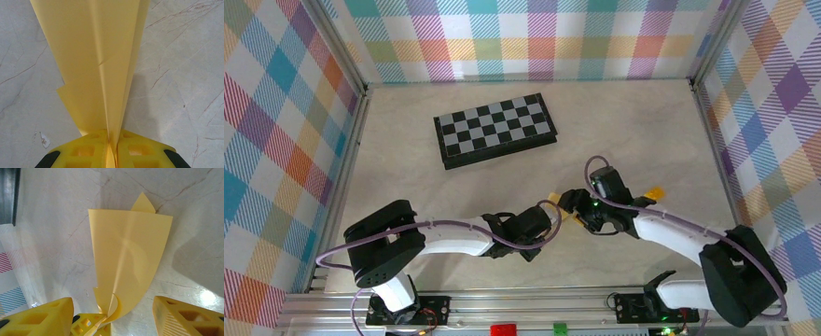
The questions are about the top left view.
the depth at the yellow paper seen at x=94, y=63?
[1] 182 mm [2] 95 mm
[2]

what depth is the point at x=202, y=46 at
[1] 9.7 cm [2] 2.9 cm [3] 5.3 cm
[1]

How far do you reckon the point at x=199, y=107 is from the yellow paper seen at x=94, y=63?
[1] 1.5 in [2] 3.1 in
[2]

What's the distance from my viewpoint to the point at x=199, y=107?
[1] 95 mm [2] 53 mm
[1]

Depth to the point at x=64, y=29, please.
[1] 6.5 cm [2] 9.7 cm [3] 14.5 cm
[2]

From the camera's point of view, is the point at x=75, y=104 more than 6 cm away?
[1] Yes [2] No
[1]

